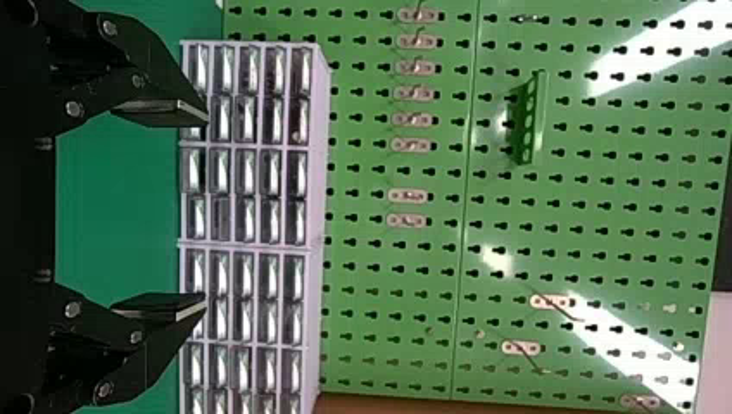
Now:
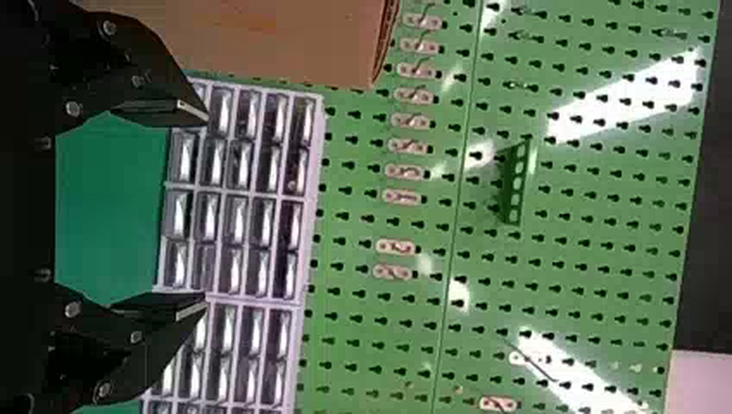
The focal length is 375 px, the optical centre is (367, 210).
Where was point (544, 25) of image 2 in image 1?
out of view
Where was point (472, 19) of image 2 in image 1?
out of view
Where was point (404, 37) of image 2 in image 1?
out of view
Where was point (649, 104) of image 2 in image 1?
out of view
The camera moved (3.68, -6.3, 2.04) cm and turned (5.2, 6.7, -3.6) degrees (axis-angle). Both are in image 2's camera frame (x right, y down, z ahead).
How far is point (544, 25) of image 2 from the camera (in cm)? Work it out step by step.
Same point in image 1: out of view, so can't triangulate
Estimated depth ~ 73.3 cm
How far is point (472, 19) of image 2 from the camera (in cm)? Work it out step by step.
Same point in image 1: out of view, so can't triangulate
Estimated depth ~ 72.9 cm
